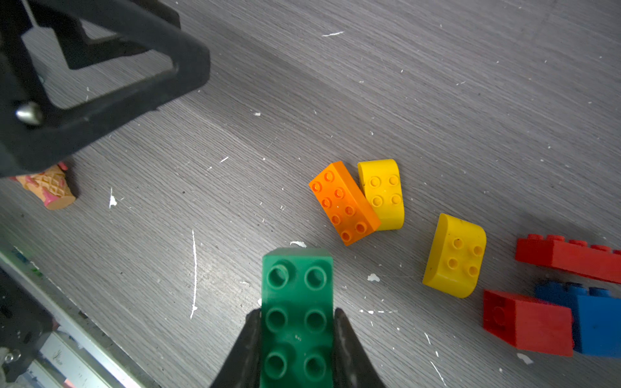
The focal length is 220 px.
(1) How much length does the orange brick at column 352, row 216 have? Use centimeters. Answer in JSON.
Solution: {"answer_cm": 6.1}
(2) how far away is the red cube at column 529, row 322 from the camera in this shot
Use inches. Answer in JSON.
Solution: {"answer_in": 6.2}
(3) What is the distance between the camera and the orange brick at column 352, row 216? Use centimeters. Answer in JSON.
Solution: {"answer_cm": 18.2}
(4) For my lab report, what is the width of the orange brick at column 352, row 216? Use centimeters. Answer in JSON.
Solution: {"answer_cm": 3.5}
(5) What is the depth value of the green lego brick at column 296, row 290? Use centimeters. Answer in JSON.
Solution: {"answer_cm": 9.2}
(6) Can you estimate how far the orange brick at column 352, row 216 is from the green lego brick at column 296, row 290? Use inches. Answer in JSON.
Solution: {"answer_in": 4.1}
